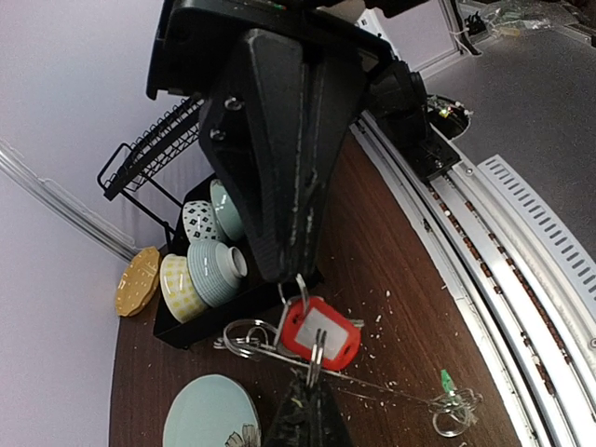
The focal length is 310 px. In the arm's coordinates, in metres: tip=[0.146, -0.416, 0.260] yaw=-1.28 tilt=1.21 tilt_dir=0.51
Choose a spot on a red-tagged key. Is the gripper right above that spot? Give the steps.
Red-tagged key: pixel (335, 337)
Where the gripper would land: (440, 424)
Error right in the picture: about 0.006 m, after correcting for the viewing angle (in raw pixels, the point is left of the landing spot)
Error up in the picture: about 0.022 m
Picture right, in the arm's axes = (cos(yaw), sin(yaw)) = (cos(-1.28), sin(-1.28)) = (0.287, -0.958)
Picture up, in the arm's axes = (-sin(yaw), cos(yaw)) = (0.958, 0.287)
Move = error right * picture right + error up * picture up = 0.006 * (0.287, -0.958) + 0.022 * (0.958, 0.287) = (0.023, 0.001) m
New position = tip + move = (0.146, -0.416) + (0.023, 0.001) = (0.169, -0.415) m
Distance to move = sqrt(0.023^2 + 0.001^2) = 0.023 m
Lined up (within 0.02 m)? 0.023 >= 0.02, so no
